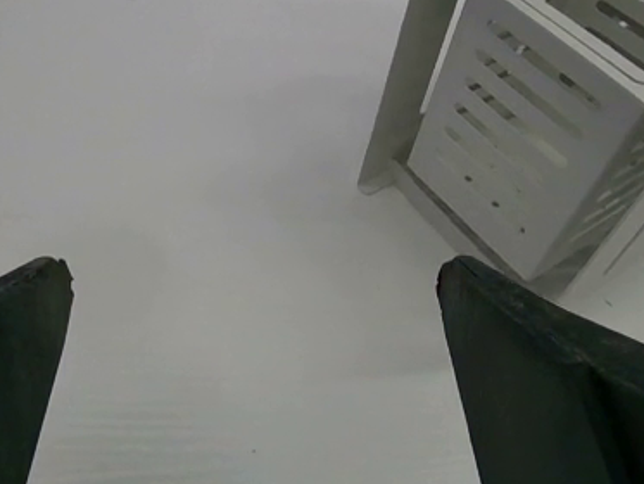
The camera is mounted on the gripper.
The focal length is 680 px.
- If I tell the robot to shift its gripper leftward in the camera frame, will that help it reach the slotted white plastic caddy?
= no
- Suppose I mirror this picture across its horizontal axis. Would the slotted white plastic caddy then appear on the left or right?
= right
